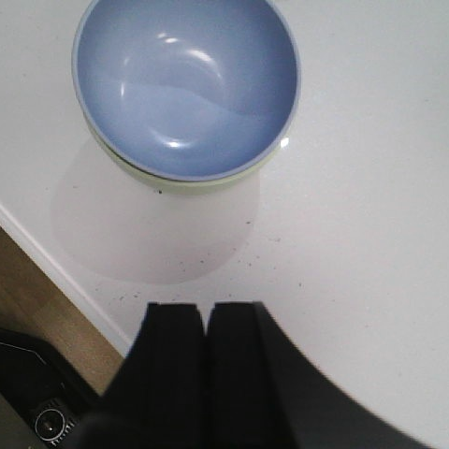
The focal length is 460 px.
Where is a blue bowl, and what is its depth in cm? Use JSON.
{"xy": [186, 83], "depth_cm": 32.9}
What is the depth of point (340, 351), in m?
0.290
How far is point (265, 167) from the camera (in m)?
0.335
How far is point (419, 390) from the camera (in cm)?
28.4
